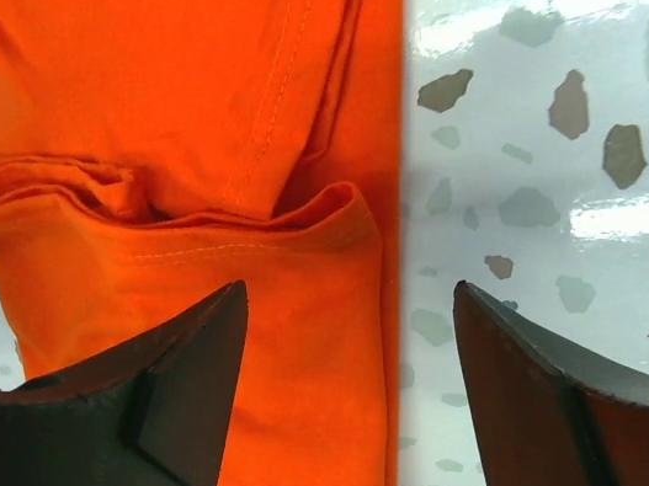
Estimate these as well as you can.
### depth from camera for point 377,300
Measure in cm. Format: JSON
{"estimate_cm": 18.4}

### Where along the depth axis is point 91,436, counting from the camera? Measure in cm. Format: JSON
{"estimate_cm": 6.4}

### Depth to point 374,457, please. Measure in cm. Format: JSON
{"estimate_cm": 20.6}

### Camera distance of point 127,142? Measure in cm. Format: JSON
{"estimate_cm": 19.3}

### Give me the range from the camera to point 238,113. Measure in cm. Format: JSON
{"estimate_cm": 17.3}

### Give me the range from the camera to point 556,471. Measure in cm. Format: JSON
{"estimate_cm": 7.3}

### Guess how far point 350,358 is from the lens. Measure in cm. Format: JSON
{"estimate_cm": 19.3}

